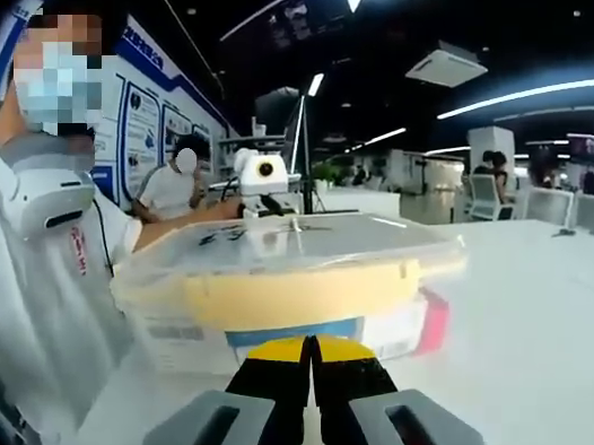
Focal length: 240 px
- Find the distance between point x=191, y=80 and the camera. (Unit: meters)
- approx. 2.76 metres
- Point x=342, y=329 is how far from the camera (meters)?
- approx. 0.13 metres
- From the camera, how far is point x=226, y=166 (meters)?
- approx. 4.70 metres
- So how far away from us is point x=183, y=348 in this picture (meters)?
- approx. 0.13 metres
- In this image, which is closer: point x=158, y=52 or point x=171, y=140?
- point x=158, y=52
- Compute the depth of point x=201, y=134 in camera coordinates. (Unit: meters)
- approx. 3.46 metres
